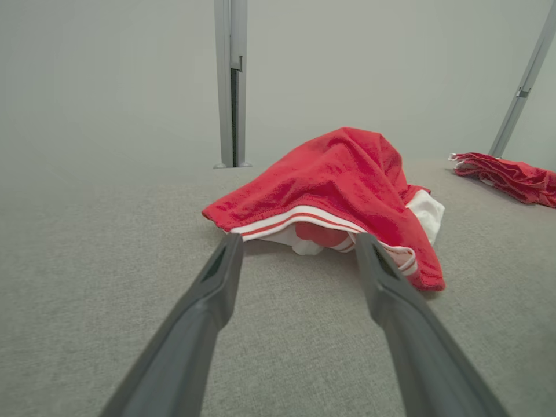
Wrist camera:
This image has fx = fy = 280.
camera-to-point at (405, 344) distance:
2.5 in
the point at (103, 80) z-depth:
24.7 in
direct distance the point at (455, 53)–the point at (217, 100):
28.0 in
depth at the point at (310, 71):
28.9 in
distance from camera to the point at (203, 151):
30.1 in
